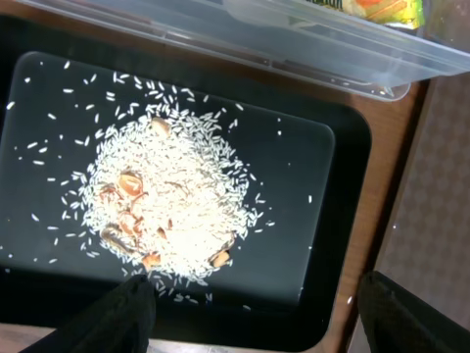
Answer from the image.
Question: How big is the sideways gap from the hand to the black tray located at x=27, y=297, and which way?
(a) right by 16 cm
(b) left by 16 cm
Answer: (b) left by 16 cm

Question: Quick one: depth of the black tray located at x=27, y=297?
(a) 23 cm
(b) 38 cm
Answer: (a) 23 cm

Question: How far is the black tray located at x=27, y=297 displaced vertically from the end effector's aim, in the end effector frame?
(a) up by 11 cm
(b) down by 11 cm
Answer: (b) down by 11 cm

